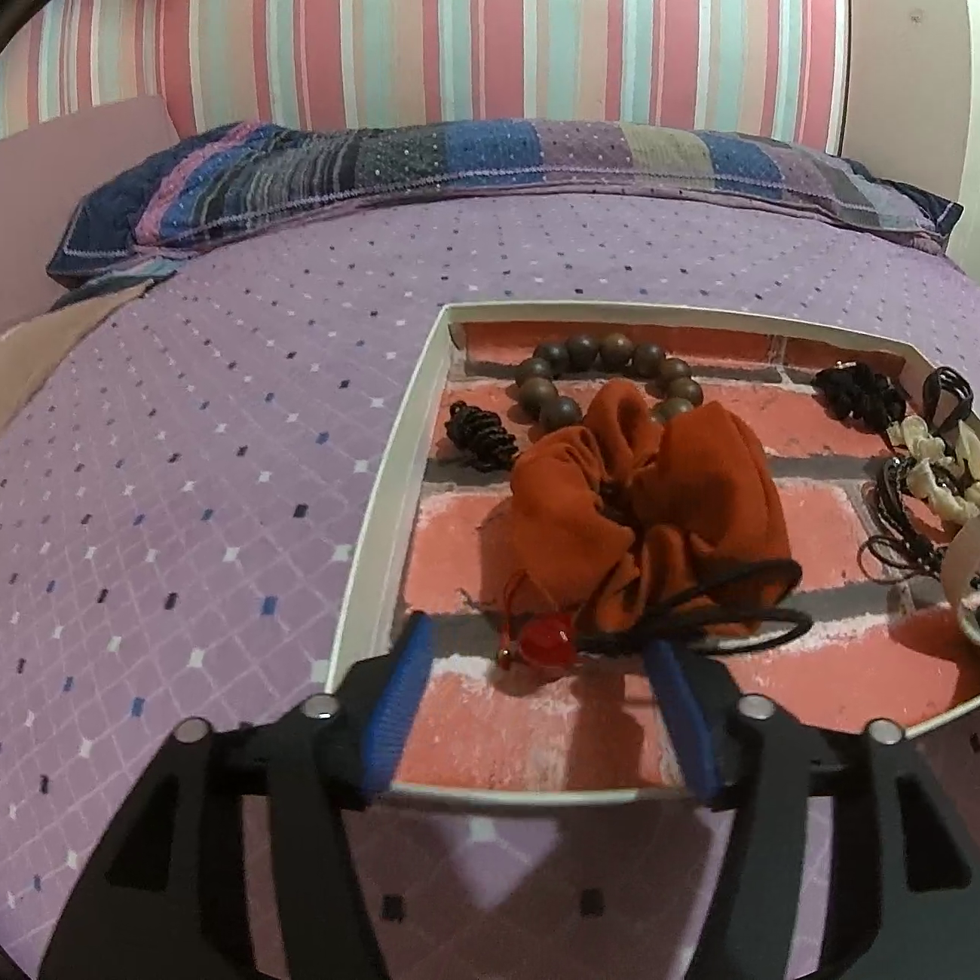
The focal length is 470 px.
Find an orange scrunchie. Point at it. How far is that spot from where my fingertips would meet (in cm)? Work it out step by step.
Where the fingertips would meet: pixel (533, 615), depth ~ 13.1 cm
Orange scrunchie: pixel (629, 508), depth ~ 13.3 cm
Ahead = object depth - fingertip depth = 13.3 - 13.1 = 0.2 cm
Right of the fingertips ~ 2.8 cm
Down from the fingertips ~ -3.1 cm
Total distance = sqrt(ahead**2 + right**2 + down**2) = sqrt(0.2**2 + 2.8**2 + (-3.1)**2) = 4.2 cm
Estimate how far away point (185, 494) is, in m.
0.195
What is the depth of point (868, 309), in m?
0.371
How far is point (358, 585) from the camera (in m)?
0.125
